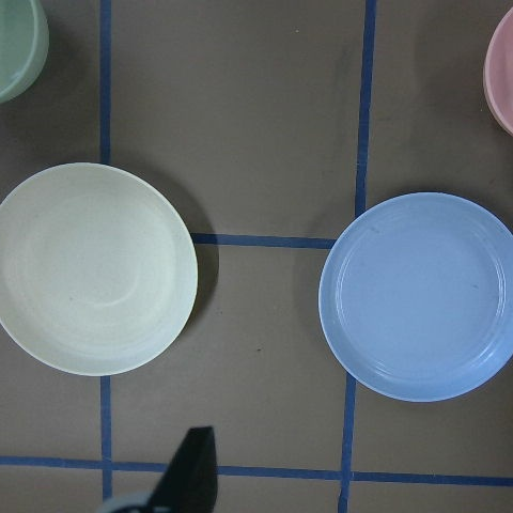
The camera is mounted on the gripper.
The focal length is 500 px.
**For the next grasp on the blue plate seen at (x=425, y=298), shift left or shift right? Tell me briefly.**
The answer is right.

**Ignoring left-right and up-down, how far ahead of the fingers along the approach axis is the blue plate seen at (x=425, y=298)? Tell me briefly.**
33.0 centimeters in the pointing direction.

